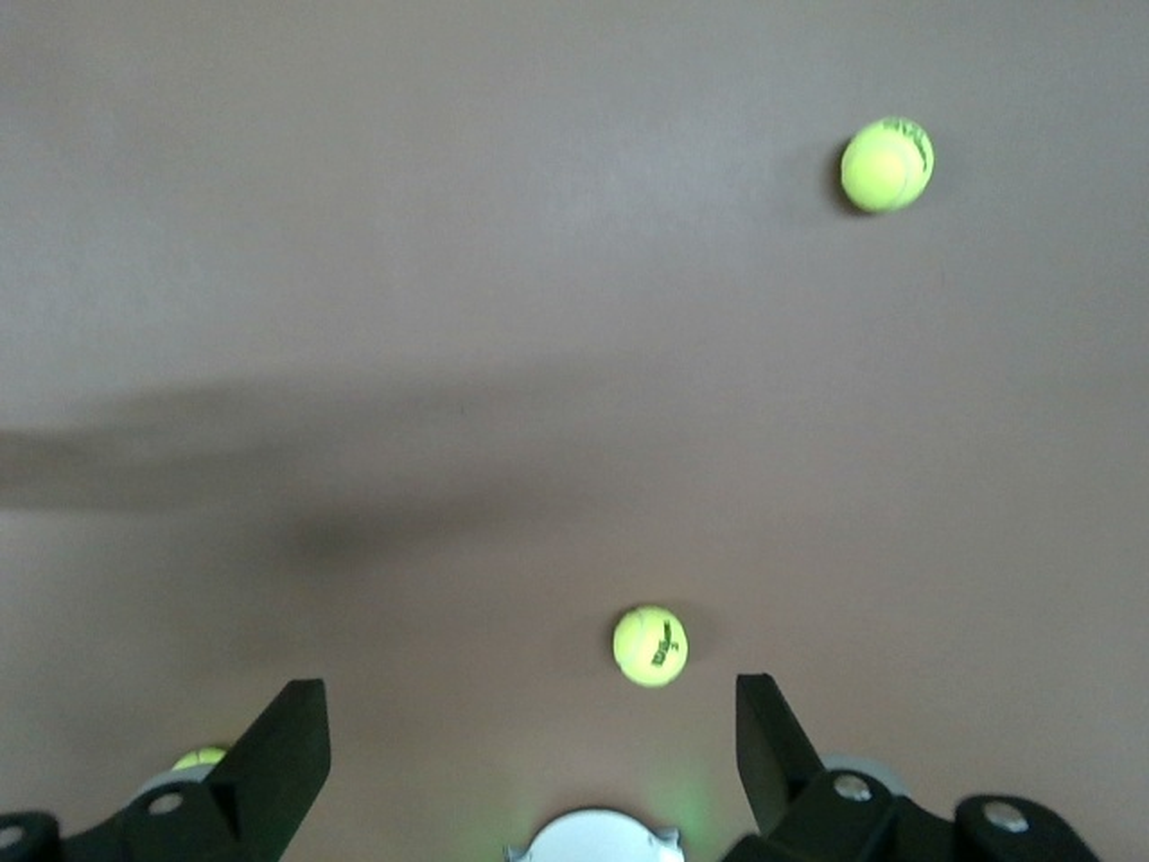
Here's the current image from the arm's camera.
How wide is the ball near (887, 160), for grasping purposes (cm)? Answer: 6.5 cm.
